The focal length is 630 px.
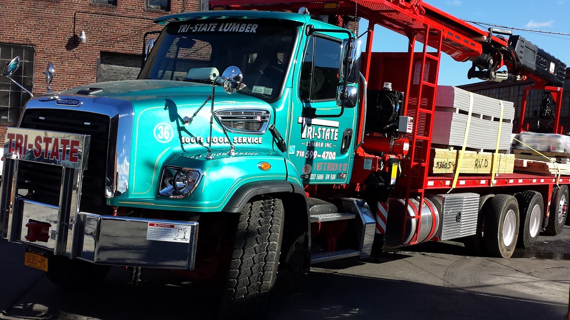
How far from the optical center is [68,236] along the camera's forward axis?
4.72 meters

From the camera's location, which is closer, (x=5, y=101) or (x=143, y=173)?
(x=143, y=173)

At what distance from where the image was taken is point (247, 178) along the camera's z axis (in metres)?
5.07

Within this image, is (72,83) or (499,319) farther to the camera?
(72,83)

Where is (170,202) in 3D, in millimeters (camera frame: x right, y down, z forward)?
(-852, 318, 4748)

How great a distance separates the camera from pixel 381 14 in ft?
23.2

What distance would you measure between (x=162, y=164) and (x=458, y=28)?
5644mm

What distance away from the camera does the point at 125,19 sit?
68.2ft

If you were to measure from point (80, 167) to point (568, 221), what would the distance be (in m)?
11.3

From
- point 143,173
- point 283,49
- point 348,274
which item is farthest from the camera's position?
point 348,274

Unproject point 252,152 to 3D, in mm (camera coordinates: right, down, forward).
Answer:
(-278, -65, 5492)

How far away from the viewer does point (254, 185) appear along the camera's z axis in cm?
510

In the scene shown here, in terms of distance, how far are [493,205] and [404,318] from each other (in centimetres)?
449

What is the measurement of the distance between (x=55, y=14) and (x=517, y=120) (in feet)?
98.3

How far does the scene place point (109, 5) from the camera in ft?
67.8

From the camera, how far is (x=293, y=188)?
548cm

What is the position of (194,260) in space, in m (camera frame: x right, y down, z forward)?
(-0.67, 0.75, 4.73)

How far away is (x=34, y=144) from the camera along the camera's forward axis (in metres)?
5.12

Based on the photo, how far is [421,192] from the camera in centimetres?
777

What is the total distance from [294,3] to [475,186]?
409 cm

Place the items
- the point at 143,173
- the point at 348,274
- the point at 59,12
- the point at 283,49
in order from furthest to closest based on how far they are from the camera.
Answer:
the point at 59,12, the point at 348,274, the point at 283,49, the point at 143,173

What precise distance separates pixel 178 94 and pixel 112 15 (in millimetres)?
16642

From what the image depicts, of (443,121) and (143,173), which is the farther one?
(443,121)
